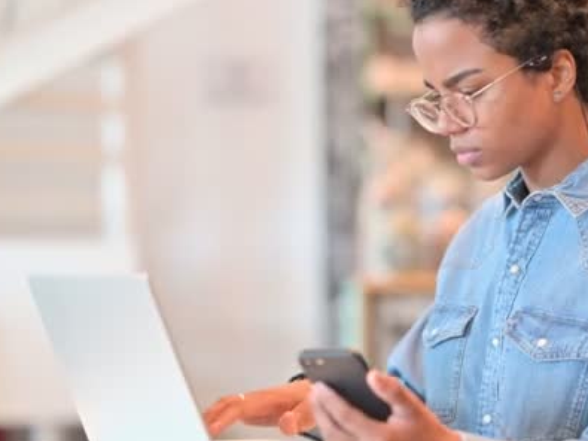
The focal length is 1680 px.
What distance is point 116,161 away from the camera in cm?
606

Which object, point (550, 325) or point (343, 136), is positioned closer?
point (550, 325)

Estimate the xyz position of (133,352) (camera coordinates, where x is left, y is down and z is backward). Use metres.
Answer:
(0.15, 0.12, -1.60)

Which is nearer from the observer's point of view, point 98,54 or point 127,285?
point 127,285

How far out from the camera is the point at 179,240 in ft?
23.4

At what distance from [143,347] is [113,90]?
4.66 meters

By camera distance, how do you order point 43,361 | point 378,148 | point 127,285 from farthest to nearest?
point 378,148, point 43,361, point 127,285

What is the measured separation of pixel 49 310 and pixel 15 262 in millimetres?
4135

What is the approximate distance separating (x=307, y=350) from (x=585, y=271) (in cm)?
37

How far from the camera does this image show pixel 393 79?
6908 mm

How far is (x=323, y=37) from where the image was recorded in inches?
274

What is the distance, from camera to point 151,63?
7.18 m

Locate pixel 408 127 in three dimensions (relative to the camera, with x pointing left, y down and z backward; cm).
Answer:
(-48, -39, -703)

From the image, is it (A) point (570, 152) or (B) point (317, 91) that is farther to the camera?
(B) point (317, 91)

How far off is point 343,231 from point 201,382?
0.87 metres

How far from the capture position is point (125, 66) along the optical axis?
241 inches

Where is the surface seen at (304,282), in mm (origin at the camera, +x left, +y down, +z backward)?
(-45, 264, -7198)

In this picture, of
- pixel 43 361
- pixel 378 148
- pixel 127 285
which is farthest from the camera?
pixel 378 148

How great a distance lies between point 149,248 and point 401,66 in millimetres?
1305

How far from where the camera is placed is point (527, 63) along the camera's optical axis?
1.65 m

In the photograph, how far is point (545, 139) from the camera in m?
1.68

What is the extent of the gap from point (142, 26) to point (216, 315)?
1758mm

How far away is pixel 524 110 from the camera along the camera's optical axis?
1659 millimetres
